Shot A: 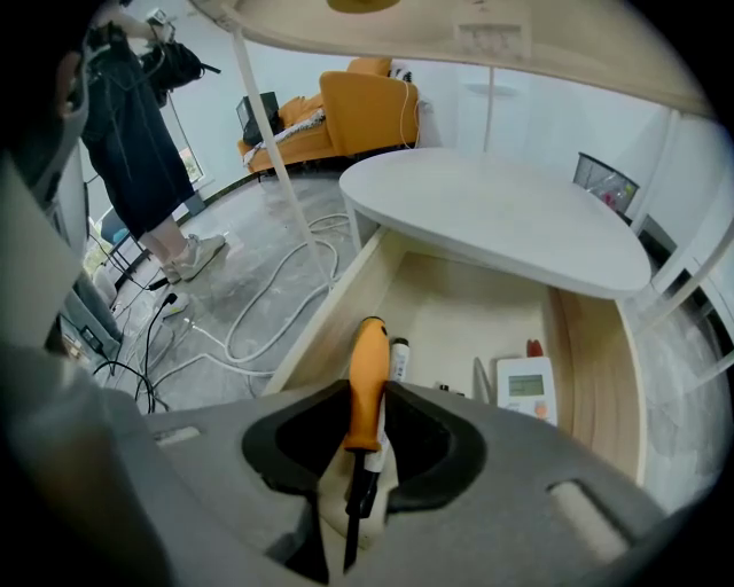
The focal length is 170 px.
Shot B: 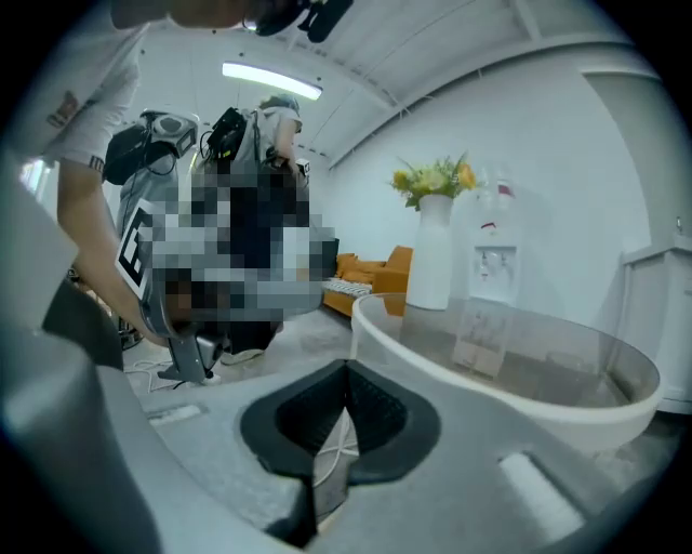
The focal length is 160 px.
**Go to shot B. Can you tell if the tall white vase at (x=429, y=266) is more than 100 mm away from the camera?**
Yes.

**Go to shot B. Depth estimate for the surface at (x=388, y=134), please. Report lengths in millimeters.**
1862 mm.

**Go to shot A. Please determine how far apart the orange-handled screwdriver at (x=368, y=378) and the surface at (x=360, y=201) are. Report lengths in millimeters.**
131 mm.

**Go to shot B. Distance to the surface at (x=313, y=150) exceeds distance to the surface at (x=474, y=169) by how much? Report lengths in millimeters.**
1859 mm.

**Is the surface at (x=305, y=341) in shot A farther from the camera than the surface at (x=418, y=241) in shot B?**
No.

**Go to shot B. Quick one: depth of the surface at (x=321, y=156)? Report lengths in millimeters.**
3021 mm.

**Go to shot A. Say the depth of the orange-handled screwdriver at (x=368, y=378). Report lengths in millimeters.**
102 mm.

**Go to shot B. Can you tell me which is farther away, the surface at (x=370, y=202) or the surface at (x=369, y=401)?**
The surface at (x=370, y=202).

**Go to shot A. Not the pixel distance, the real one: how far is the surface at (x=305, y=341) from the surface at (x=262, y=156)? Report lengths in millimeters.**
1803 mm.

